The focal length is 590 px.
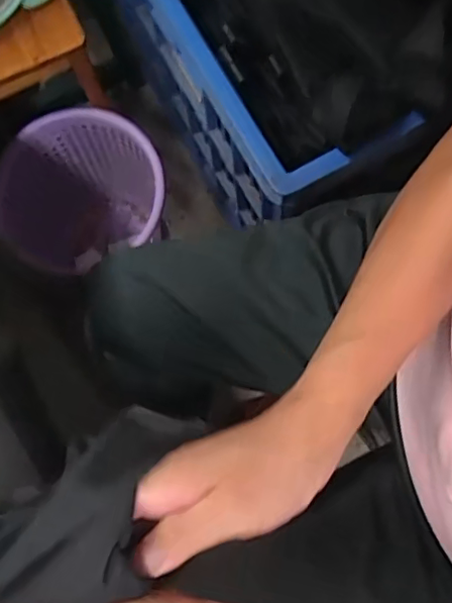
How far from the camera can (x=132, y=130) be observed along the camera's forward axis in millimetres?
954

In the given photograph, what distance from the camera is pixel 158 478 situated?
0.28m

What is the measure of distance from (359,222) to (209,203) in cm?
79.1

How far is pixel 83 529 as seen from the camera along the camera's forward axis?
0.27m

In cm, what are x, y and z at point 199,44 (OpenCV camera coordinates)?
(-3.3, -31.5, 74.8)

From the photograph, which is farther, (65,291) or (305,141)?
(65,291)

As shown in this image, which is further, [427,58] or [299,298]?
[427,58]

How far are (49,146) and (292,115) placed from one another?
464mm

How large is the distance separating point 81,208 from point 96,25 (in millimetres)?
342

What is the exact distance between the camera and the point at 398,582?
1.352 ft

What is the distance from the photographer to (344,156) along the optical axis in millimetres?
685

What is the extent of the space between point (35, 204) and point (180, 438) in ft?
3.15

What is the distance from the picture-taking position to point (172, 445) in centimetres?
29.3

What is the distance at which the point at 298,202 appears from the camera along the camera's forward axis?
0.74 meters

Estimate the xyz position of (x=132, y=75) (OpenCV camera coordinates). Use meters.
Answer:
(-0.189, -0.456, 1.223)

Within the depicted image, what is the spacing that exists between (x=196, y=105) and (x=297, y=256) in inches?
19.95

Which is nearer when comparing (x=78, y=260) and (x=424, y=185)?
(x=424, y=185)

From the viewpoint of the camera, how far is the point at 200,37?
2.422 ft

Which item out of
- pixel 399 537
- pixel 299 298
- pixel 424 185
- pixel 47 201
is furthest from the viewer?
pixel 47 201

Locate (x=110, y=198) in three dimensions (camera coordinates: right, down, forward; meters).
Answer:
(-0.230, -0.203, 1.187)

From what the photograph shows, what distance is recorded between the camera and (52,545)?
271mm

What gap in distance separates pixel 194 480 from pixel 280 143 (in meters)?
0.55

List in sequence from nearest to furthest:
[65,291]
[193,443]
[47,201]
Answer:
[193,443] < [65,291] < [47,201]
